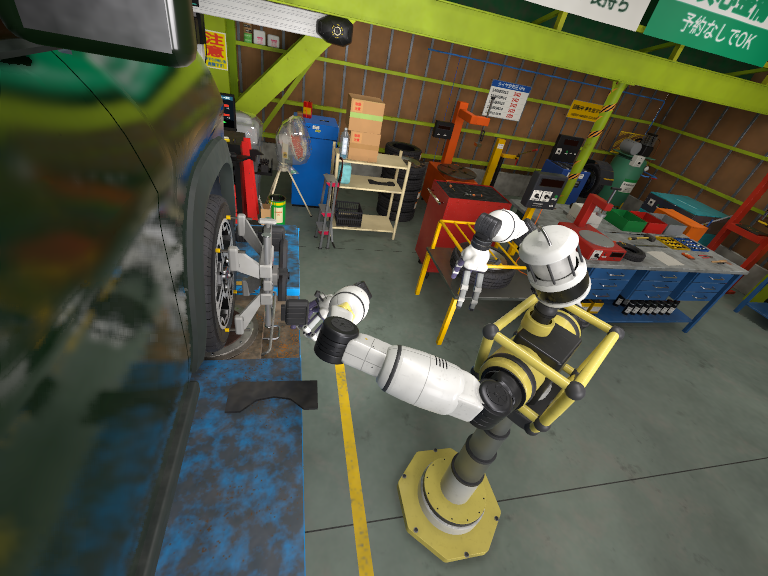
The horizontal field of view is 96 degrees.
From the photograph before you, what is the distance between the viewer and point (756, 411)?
10.183 feet

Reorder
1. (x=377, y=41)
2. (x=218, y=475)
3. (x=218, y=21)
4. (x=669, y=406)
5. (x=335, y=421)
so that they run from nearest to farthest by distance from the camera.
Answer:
(x=218, y=475) → (x=335, y=421) → (x=669, y=406) → (x=218, y=21) → (x=377, y=41)

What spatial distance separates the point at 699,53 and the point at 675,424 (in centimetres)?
501.7

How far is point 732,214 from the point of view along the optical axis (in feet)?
17.18

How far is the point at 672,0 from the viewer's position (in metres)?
3.59

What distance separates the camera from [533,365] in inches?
42.20

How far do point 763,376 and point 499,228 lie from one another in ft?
13.61

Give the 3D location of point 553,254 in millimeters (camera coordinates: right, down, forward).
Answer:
(490, -97, 1007)

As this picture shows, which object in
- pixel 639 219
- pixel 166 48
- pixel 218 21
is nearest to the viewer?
pixel 166 48

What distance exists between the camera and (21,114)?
1.266 feet

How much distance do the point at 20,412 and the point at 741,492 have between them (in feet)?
12.28

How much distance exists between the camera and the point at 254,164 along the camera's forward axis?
4158 mm

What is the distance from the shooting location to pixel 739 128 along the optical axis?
5.18 meters

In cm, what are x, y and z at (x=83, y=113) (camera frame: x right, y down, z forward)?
(-43.6, -25.3, 50.6)

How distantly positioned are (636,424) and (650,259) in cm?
149.7

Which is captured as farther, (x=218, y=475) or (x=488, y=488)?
(x=488, y=488)

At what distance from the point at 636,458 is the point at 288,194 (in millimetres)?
4757

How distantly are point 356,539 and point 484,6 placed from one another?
5061 mm

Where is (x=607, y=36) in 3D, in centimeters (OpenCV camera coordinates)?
(277.5, -312.3, 432.6)

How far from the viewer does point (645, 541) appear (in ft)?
6.68

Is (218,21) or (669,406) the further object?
(218,21)

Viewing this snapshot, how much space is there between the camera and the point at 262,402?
1.28m

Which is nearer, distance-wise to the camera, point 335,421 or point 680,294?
point 335,421
